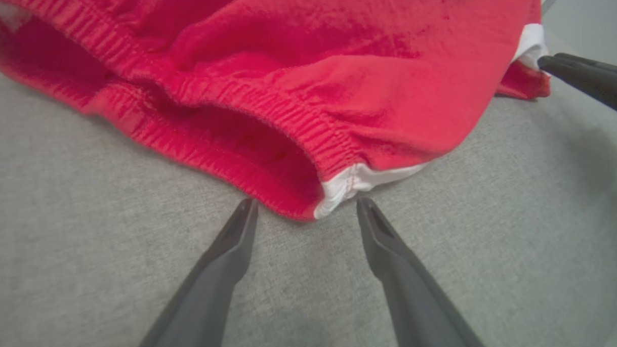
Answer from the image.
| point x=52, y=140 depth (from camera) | 11.0 cm |
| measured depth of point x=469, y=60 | 15.3 cm |
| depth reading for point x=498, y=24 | 17.0 cm |
